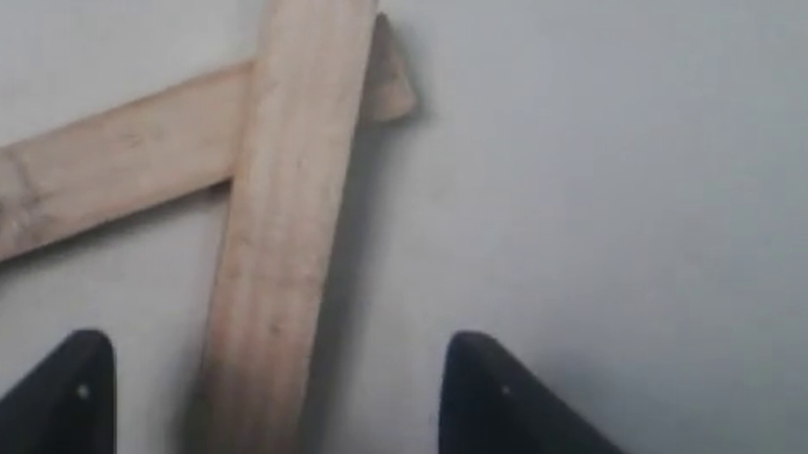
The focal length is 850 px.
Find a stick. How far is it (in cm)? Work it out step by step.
Location: (312, 64)
Opposite edges: (213, 296), (317, 316)
Size in the image = √((317 - 213)² + (316 - 296)²) = 106 px
True size ≈ 1.7 cm
Depth = focal length · true size / size in the image = 850 · 1.7 / 106 = 13.6 cm
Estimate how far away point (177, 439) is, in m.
0.146
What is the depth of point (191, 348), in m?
0.147
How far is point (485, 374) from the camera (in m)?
0.102
